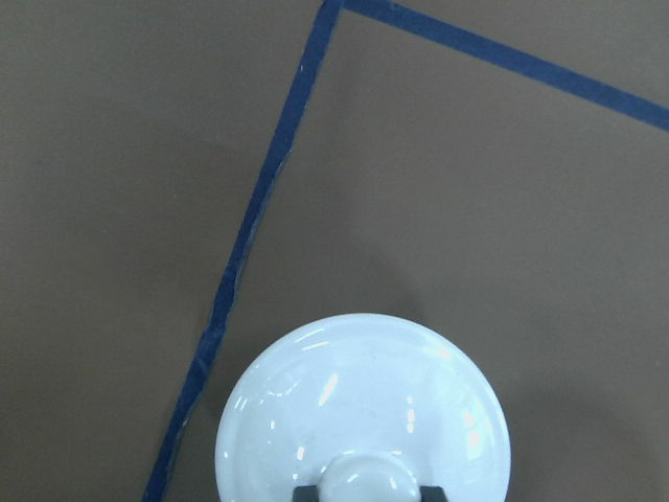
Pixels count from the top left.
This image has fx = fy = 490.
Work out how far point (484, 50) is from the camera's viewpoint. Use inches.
roughly 8.6 in
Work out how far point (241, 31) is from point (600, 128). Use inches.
roughly 6.6 in
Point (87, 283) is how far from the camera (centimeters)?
roughly 22.1 cm
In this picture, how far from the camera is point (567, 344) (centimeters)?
roughly 22.3 cm
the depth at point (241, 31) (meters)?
roughly 0.217 m
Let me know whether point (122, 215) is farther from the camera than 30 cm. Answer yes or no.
no
